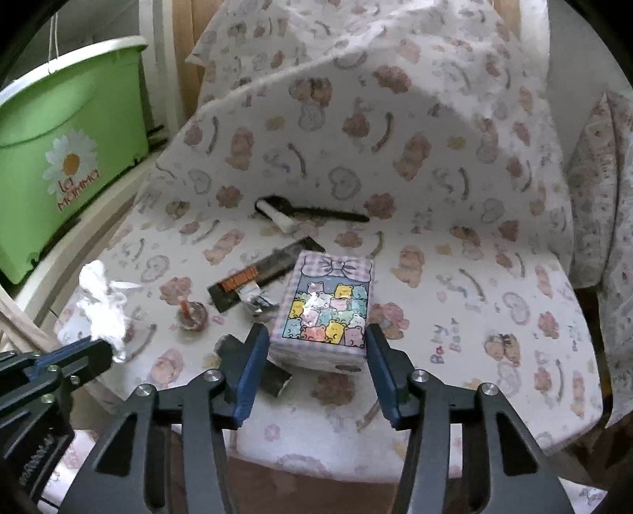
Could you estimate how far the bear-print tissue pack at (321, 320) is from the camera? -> Around 5.1 inches
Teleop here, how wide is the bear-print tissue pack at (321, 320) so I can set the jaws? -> Around 1.9 inches
